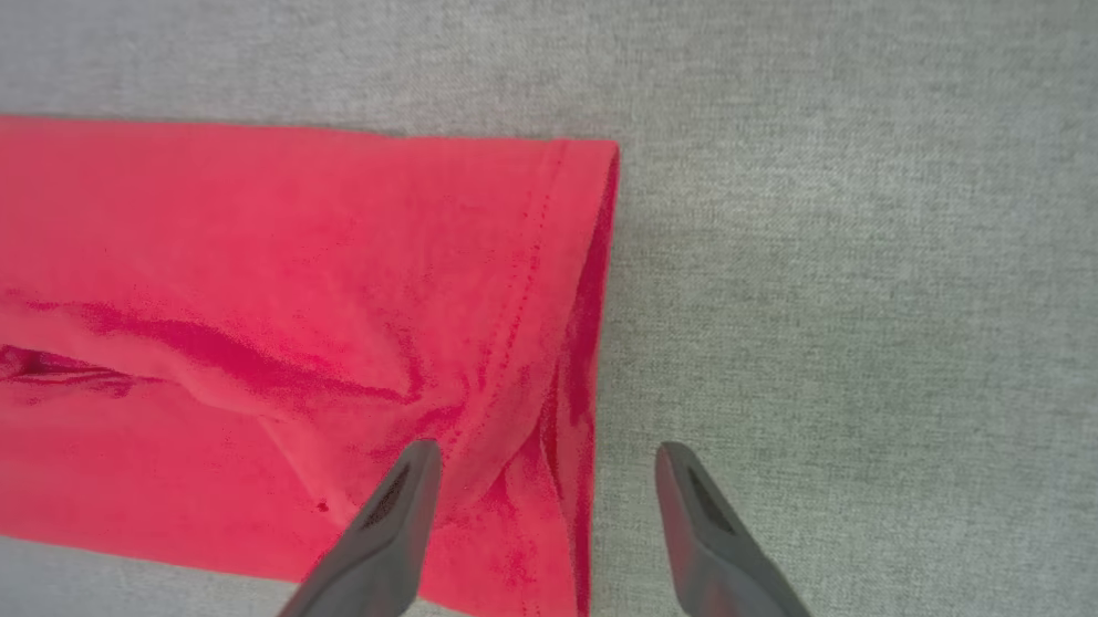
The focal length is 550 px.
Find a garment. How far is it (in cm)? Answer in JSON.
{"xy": [168, 313], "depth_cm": 16.2}
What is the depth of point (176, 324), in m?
0.164
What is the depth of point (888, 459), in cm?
14.0
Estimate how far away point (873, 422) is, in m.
0.140
